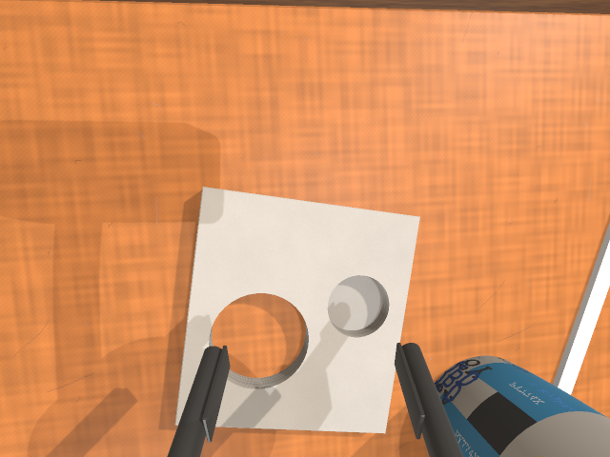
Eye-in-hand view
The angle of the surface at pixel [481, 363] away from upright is 5 degrees.
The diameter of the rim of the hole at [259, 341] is 5.1 cm.
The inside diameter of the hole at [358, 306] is 3.4 cm.
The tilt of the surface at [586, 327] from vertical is 90 degrees.
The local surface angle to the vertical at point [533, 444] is 0 degrees.
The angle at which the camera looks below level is 81 degrees.
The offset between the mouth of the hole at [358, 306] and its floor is 0.9 cm.
